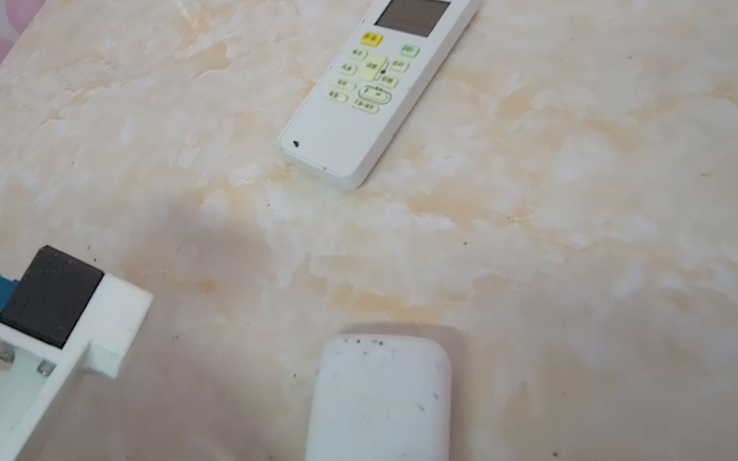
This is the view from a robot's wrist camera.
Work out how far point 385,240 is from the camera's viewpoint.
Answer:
10.3 in
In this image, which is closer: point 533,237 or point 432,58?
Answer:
point 533,237
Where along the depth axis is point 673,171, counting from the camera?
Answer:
9.4 in
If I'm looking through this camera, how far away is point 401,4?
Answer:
12.1 in
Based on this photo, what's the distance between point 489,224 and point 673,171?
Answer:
2.9 in
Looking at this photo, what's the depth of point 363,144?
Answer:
10.6 in
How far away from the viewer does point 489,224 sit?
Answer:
9.8 in
